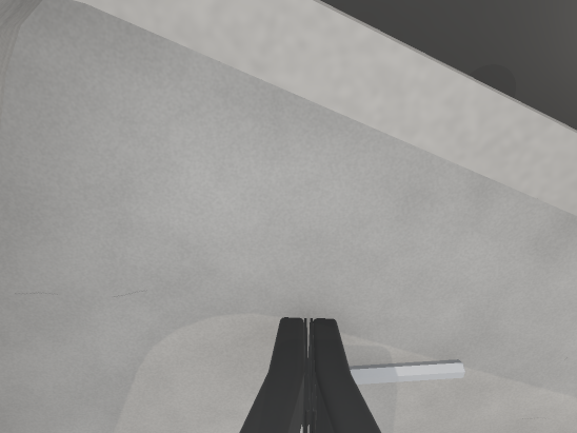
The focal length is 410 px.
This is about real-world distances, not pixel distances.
Straight-line distance, the spot at pixel (504, 386) to the spot at pixel (165, 426): 4.6 inches.
The z-distance from the camera to the spot at pixel (460, 254) is 4.3 inches.
In this image, the depth of the spot at pixel (165, 426) is roughly 5.6 inches.
The distance of the spot at pixel (344, 229) from the spot at pixel (460, 254) is about 1.3 inches.
Between the spot at pixel (504, 386) and the spot at pixel (344, 229), the object deeper in the scene is the spot at pixel (504, 386).
Seen from the camera, the spot at pixel (6, 319) lies at a depth of 4.4 inches.
In this image, the depth of the spot at pixel (512, 390) is roughly 5.6 inches.
From the lens, the spot at pixel (477, 330) is about 5.0 inches away.
